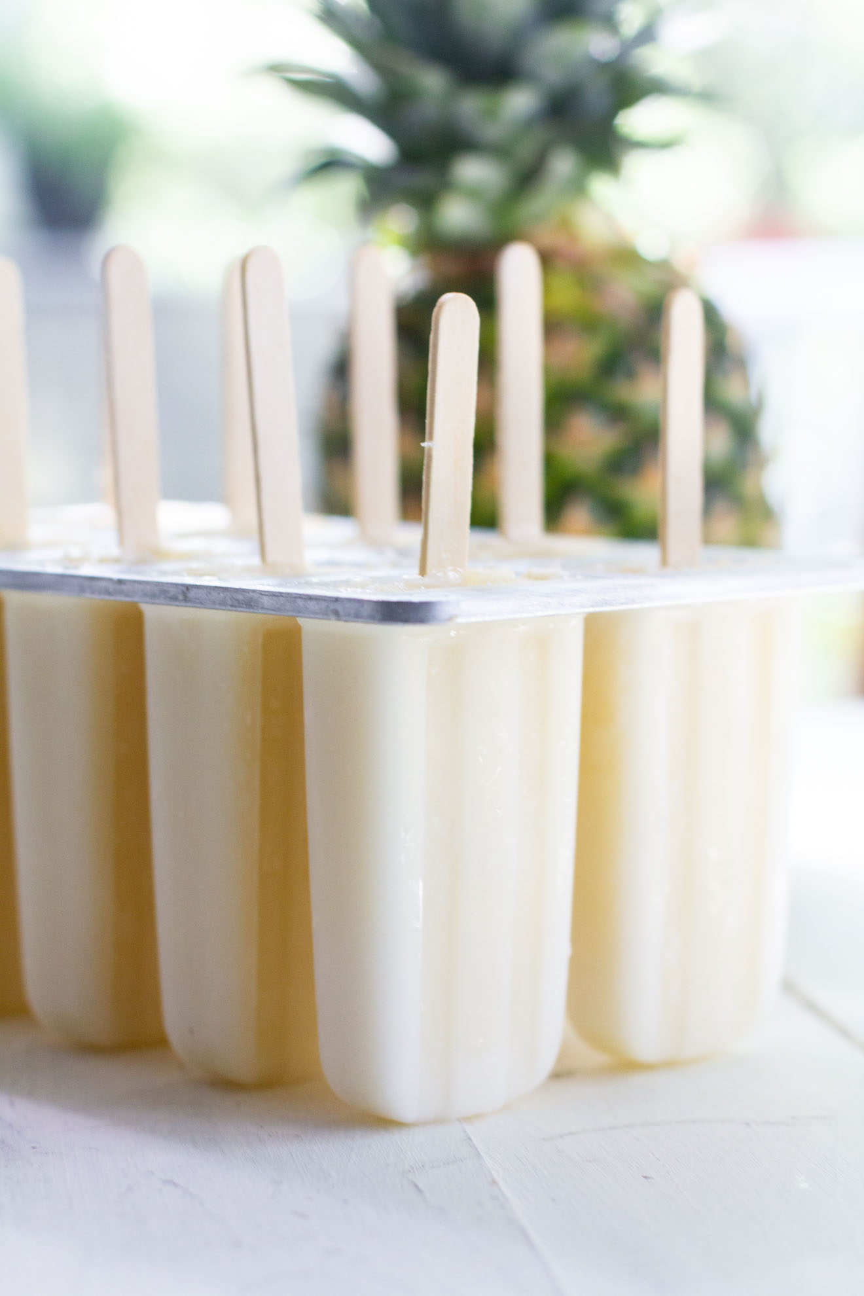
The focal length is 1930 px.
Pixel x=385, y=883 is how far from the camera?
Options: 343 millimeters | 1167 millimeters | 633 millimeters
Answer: 343 millimeters
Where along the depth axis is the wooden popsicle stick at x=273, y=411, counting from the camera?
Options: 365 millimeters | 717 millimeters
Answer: 365 millimeters
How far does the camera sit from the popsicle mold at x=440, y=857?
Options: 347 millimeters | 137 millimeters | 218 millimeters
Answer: 347 millimeters
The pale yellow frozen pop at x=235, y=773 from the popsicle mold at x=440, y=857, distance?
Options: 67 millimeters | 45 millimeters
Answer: 45 millimeters
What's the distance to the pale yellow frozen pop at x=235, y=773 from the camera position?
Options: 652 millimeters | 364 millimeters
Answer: 364 millimeters
